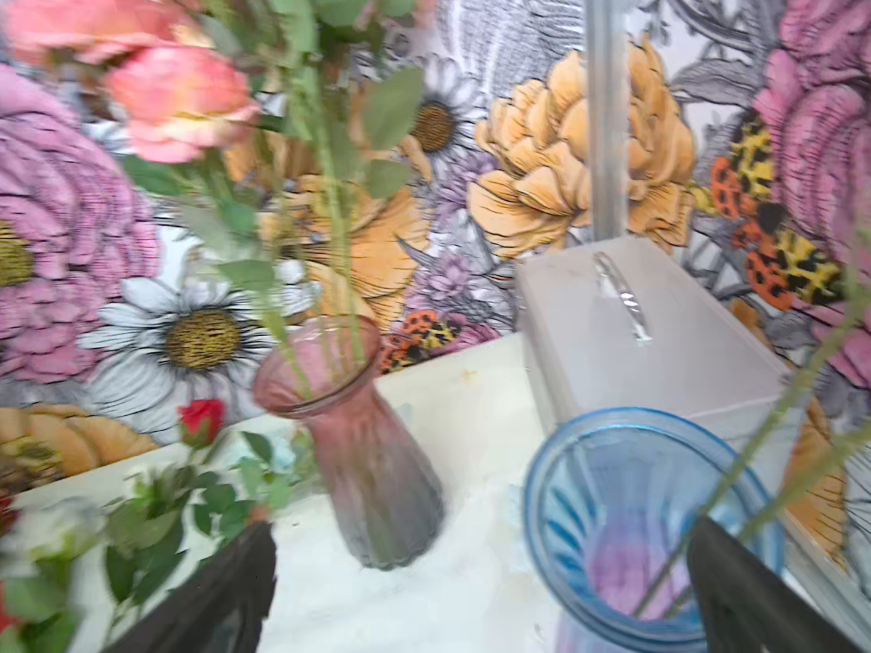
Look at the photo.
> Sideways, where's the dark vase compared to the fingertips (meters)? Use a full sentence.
Laterally, the dark vase lies away from the gripper tips by 0.084 m left.
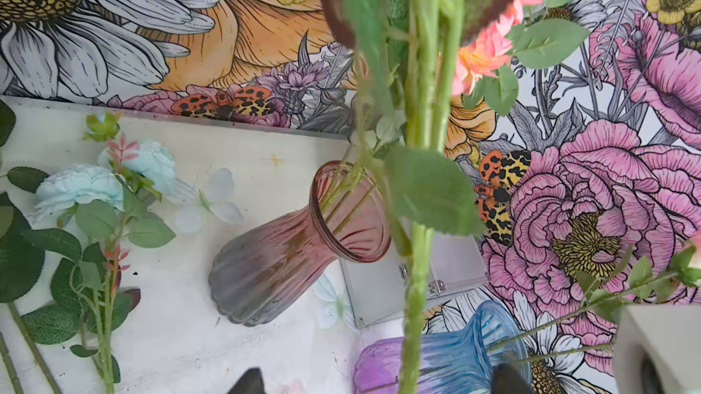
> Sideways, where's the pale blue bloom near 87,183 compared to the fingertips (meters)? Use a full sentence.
Laterally, the pale blue bloom near 87,183 lies away from the gripper tips by 0.274 m left.
